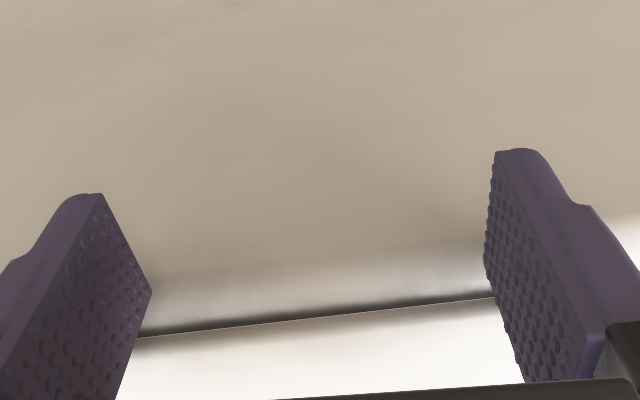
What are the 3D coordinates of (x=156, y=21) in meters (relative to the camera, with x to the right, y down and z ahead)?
(-0.122, -0.133, 0.370)

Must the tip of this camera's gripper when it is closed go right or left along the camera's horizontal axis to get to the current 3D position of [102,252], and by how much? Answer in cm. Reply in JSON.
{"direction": "left", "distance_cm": 4.8}

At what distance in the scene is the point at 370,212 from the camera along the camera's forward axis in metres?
0.163

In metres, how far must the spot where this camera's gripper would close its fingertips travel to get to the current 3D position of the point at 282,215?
0.039

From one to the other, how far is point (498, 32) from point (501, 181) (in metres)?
0.178

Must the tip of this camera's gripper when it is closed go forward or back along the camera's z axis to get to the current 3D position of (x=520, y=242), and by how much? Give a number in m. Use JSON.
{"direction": "back", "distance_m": 0.031}

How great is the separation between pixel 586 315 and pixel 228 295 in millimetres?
101

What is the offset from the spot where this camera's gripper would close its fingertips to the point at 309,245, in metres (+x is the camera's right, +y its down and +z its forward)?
(0.001, 0.007, 0.024)

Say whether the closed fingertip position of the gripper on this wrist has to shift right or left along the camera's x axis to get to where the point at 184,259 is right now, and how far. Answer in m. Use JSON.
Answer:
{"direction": "left", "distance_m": 0.039}

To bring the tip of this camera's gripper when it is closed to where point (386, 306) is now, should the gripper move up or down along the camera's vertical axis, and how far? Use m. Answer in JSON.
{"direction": "down", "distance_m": 0.024}

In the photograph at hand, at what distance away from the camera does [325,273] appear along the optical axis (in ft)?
0.485

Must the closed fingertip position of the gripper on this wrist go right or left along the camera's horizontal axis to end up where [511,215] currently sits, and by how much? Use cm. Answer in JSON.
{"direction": "right", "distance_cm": 4.5}

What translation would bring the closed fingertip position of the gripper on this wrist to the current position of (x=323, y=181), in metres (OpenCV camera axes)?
(0.006, -0.014, 0.050)

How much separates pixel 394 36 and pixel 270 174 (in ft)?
0.441

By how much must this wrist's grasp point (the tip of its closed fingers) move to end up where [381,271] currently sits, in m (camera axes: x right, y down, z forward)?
(0.022, 0.013, 0.015)

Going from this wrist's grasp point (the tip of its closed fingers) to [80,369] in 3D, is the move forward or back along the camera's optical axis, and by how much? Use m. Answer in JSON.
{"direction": "back", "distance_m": 0.024}

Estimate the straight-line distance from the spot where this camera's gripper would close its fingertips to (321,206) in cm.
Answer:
3.9

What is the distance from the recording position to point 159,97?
0.261 meters

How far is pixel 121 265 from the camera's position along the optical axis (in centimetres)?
12.9

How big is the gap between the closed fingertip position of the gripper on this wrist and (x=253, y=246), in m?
0.033
